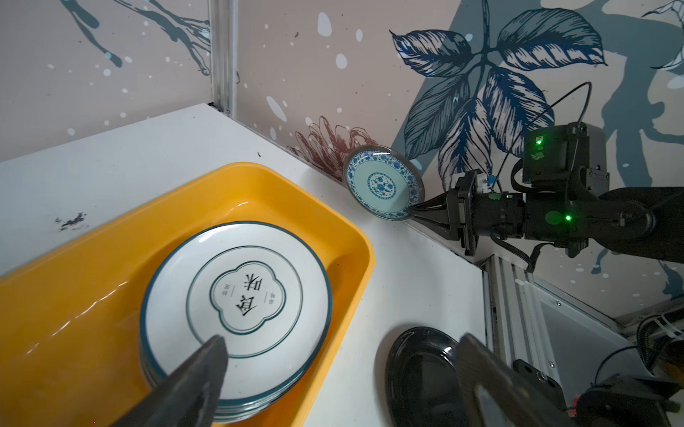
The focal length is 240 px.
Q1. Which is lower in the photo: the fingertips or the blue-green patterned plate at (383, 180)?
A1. the fingertips

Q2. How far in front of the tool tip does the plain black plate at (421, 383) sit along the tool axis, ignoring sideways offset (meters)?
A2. 0.111 meters

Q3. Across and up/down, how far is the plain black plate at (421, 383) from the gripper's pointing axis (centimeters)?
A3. 10.0 centimeters right, 22.6 centimeters down

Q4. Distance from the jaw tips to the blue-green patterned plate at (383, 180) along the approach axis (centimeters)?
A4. 34.4 centimeters

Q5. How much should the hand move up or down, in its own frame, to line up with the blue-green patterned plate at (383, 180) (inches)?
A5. 2.5 inches down

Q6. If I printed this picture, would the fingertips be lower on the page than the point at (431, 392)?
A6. no

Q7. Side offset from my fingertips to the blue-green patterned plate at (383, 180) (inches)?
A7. 3.0 inches right

